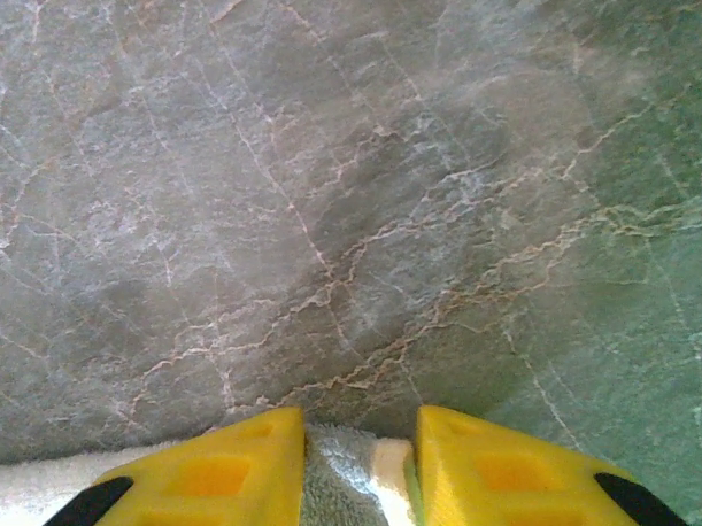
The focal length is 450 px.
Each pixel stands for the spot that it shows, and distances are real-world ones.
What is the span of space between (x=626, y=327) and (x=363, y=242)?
0.052 meters

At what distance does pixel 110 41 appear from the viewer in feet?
0.285

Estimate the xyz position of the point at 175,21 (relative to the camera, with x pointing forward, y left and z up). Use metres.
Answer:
(0.084, 0.033, 0.046)

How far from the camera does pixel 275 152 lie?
0.086 meters

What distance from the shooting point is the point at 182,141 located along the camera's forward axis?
0.291 ft

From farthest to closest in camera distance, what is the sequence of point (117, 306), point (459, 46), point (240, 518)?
point (117, 306) → point (459, 46) → point (240, 518)

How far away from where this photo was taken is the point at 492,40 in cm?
7.6

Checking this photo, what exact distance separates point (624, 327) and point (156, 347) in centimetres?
9.6

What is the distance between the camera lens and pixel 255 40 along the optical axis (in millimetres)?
83

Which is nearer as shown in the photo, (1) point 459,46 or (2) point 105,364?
(1) point 459,46

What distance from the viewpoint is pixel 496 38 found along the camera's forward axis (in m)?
0.076

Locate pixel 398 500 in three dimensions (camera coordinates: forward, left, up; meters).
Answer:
(0.091, -0.010, -0.048)

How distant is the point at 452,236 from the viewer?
0.084m

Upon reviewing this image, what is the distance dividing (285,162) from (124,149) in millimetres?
34

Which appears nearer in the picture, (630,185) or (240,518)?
(240,518)

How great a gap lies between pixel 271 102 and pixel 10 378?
9.0 centimetres

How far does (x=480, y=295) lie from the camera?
0.086 meters

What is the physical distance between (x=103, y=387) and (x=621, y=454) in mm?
112

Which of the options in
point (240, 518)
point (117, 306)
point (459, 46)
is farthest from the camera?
point (117, 306)

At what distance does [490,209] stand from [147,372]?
3.20 inches

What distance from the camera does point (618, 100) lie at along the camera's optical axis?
7.5 cm

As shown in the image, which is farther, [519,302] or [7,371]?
[7,371]

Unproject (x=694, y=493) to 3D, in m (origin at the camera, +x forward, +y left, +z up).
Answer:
(0.087, -0.068, -0.045)
